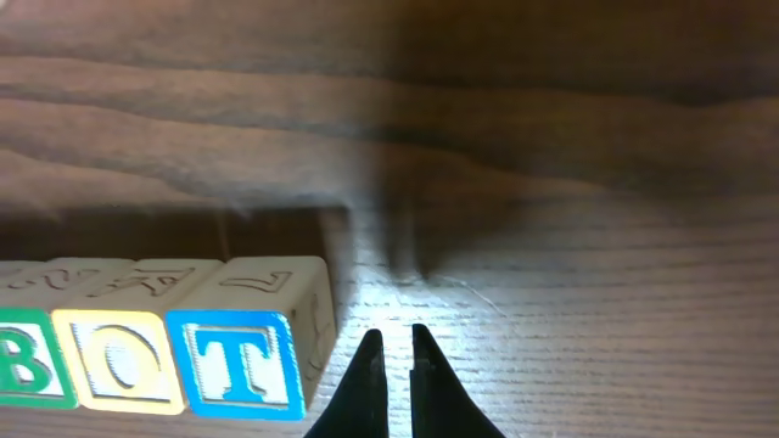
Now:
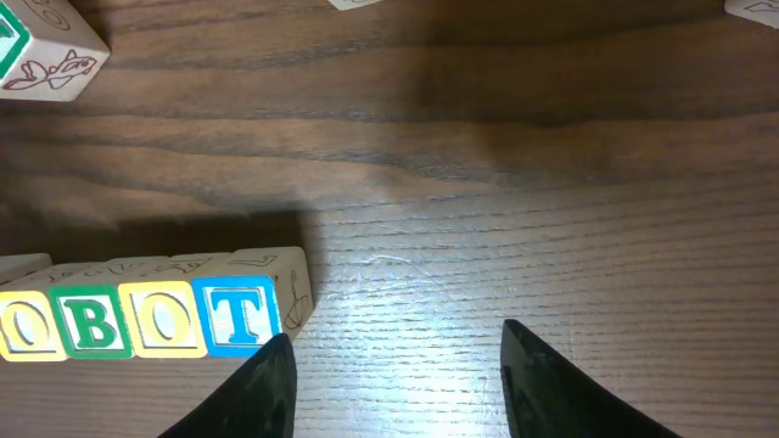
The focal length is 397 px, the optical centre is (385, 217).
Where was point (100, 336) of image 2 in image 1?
[29, 377]
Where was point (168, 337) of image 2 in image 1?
[128, 385]
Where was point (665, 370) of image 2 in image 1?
out of view
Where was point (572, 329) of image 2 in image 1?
[679, 381]
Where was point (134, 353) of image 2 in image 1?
[79, 402]
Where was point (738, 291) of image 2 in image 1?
out of view
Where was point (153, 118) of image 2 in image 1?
[105, 65]
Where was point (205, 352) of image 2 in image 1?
[182, 407]
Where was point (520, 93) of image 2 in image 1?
[660, 51]
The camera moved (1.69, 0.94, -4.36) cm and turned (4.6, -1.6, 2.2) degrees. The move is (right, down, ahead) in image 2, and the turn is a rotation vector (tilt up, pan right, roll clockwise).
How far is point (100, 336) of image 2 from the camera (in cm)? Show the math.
In image 1: (29, 377)
Lens distortion: small
With the camera's turn undone = (29, 377) rotated by (-4.6, 1.6, -2.2) degrees = (43, 425)
Shift in y = 425 − 336 = 89 px
Pixels from centre = 425 − 217 = 208 px
Depth = (focal length × move down − pixels from centre × move ahead) / shift = (397 × 0.94 − 208 × (-4.36)) / 89 = (373.18 − (-906.88)) / 89 = 1280.06 / 89 = 14.4 cm
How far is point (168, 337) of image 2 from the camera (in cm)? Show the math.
In image 1: (128, 385)
Lens distortion: small
With the camera's turn undone = (128, 385) rotated by (-4.6, 1.6, -2.2) degrees = (141, 431)
Shift in y = 431 − 337 = 94 px
Pixels from centre = 431 − 217 = 214 px
Depth = (focal length × move down − pixels from centre × move ahead) / shift = (397 × 0.94 − 214 × (-4.36)) / 94 = (373.18 − (-933.04)) / 94 = 1306.22 / 94 = 13.9 cm
